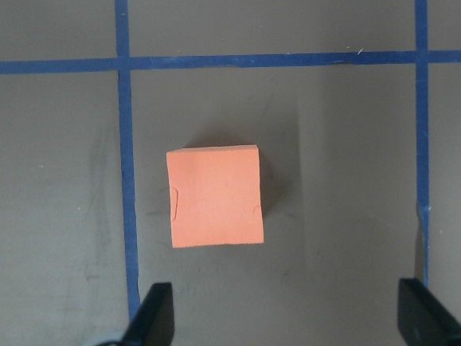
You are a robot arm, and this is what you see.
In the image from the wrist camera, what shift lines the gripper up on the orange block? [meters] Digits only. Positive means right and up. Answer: [-0.039, 0.035]
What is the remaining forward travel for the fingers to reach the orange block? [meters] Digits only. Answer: 0.081
